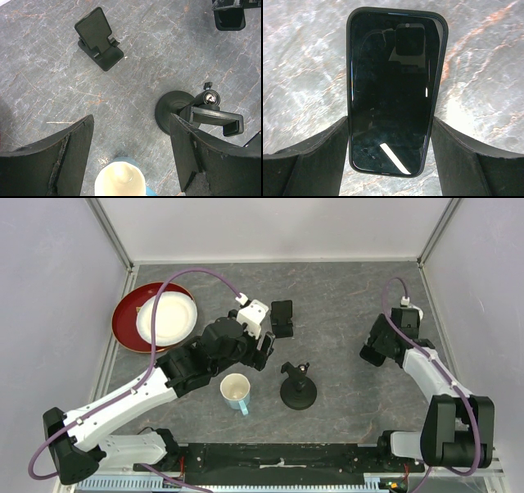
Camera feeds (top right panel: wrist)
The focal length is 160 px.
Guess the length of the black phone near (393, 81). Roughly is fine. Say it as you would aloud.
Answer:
fifteen centimetres
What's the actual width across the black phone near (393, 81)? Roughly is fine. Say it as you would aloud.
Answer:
seven centimetres
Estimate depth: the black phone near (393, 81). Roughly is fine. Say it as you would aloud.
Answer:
thirteen centimetres
